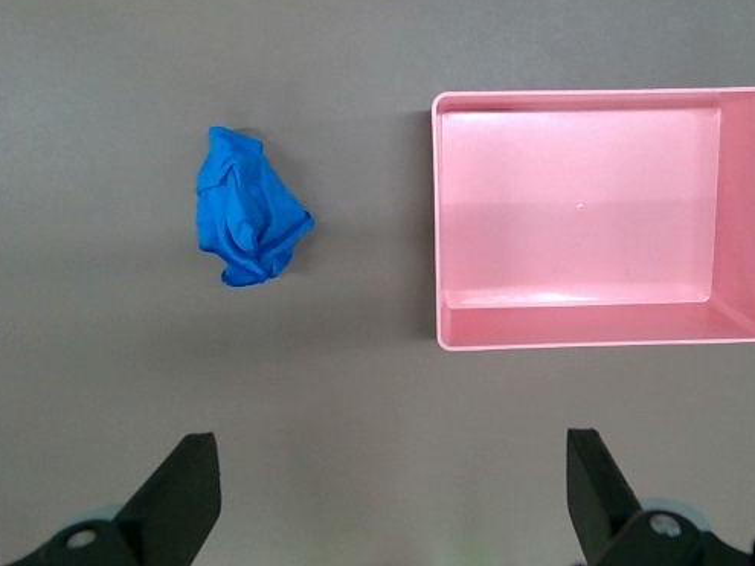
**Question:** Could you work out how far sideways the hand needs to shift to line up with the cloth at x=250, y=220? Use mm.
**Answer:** left: 162 mm

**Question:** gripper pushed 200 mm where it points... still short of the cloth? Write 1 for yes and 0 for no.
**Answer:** 1

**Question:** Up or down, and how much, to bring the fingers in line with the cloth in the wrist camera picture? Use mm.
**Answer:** up: 18 mm

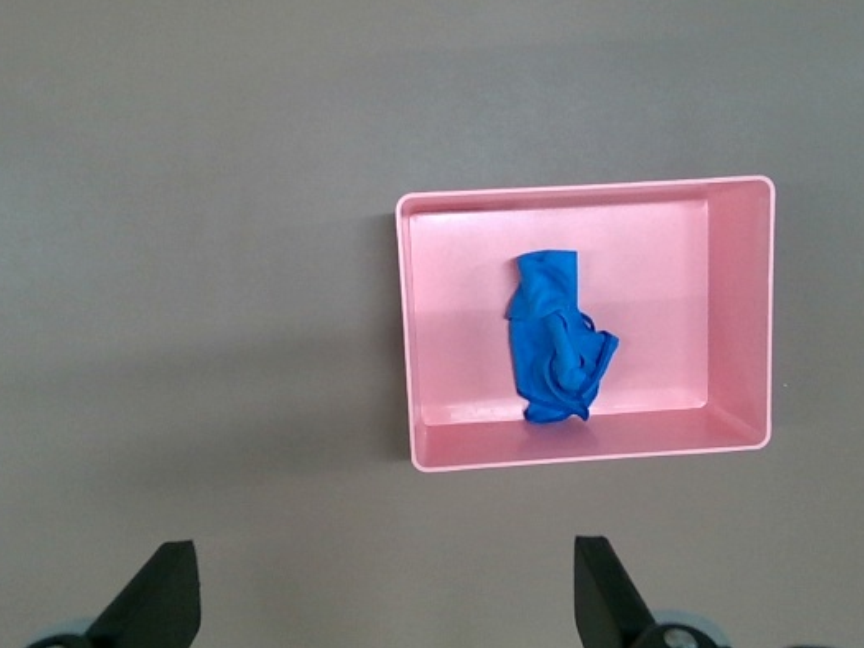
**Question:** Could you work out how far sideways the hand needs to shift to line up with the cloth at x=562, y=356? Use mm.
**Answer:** right: 134 mm

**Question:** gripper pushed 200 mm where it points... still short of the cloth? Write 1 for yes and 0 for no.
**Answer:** 1

